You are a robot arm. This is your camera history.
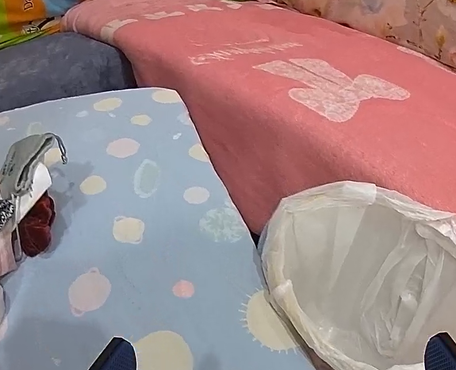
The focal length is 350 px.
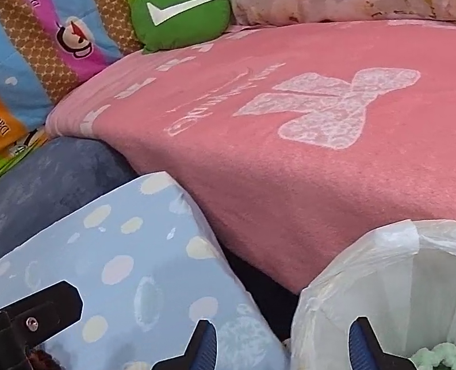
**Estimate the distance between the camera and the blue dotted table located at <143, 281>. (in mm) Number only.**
376

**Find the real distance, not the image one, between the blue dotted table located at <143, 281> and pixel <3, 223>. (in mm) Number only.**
531

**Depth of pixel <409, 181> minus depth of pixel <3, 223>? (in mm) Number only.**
-381

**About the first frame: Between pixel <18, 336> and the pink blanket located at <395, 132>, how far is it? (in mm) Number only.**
543

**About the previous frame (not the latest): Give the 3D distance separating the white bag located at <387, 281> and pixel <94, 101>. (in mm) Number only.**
551

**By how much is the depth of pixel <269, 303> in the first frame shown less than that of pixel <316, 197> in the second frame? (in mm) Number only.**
95

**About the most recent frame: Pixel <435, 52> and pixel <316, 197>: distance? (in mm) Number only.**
439

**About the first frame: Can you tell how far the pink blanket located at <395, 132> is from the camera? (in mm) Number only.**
496

